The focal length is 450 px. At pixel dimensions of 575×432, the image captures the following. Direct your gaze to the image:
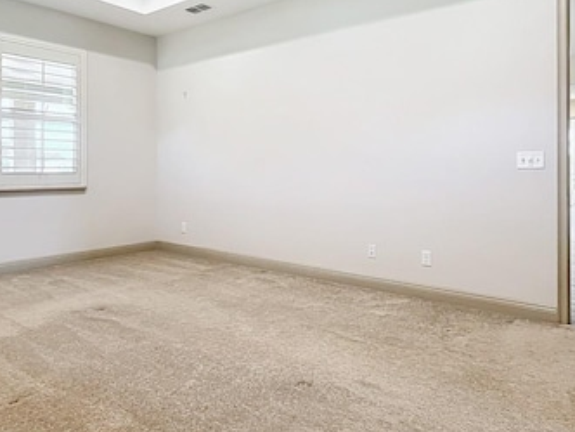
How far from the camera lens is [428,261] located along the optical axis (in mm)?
3902

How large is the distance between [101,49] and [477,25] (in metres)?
4.19

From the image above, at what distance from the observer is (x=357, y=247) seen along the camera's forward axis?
4.32 meters

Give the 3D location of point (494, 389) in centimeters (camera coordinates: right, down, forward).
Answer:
(100, 83, 238)

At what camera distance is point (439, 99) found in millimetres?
3739

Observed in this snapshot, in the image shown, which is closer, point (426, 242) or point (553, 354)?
point (553, 354)

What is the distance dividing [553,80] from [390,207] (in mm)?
1555

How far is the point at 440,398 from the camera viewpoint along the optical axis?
2.28 m

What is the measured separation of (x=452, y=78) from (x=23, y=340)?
3637mm

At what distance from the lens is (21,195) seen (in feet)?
15.5

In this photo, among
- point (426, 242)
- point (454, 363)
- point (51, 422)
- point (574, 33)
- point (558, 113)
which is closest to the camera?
point (51, 422)

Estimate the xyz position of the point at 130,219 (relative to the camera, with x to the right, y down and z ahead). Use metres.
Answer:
(-2.05, 0.02, 5.81)

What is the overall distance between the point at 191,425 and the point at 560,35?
3380 mm

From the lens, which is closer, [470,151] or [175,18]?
[470,151]

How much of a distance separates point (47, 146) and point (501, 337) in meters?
4.68

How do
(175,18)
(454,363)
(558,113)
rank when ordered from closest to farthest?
(454,363), (558,113), (175,18)

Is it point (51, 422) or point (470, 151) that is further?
point (470, 151)

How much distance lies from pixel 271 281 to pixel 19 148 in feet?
9.87

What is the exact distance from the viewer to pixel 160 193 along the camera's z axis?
6.04m

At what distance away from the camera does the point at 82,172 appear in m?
5.21

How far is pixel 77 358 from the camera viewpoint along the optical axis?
2636mm

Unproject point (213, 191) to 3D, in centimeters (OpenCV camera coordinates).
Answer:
(-91, -32, 546)

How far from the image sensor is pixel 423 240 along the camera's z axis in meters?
3.92
